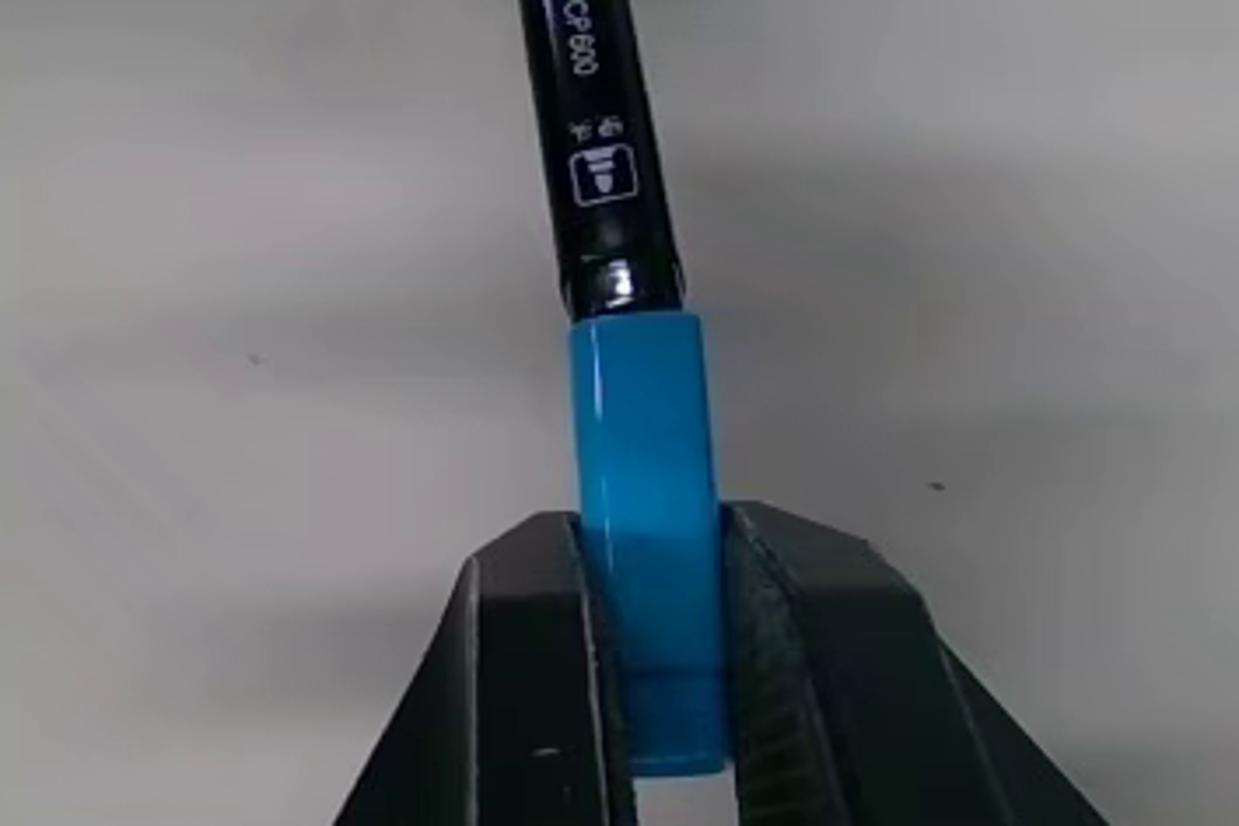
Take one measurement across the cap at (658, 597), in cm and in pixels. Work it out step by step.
True span ~ 3.3 cm
Endpoints: (633, 317), (674, 774)
Apparent span = sqrt((674 - 633)**2 + (774 - 317)**2) = 459 px
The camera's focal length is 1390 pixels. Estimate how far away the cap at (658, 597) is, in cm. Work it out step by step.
Depth = focal length * true span / apparent span = 1390 * 3.3 / 459 = 10.0 cm
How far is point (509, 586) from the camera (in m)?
0.083
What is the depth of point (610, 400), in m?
0.100
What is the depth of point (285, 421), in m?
0.173
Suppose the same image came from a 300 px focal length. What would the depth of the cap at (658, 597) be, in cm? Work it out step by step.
Depth = focal length * true span / apparent span = 300 * 3.3 / 459 = 2.2 cm
